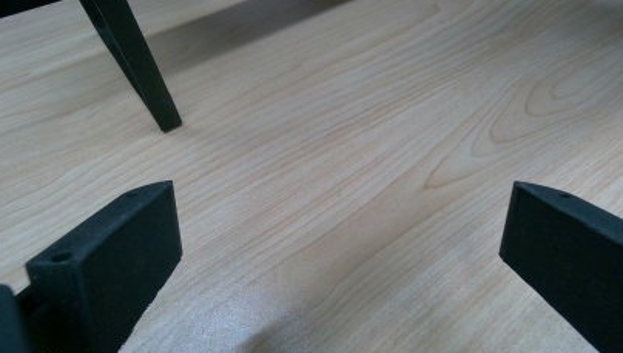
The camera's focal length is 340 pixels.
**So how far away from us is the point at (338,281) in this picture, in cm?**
10.9 cm

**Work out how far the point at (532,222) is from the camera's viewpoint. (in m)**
0.072 m

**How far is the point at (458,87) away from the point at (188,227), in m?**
0.148 m

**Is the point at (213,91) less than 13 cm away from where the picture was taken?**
no

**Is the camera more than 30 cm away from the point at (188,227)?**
no

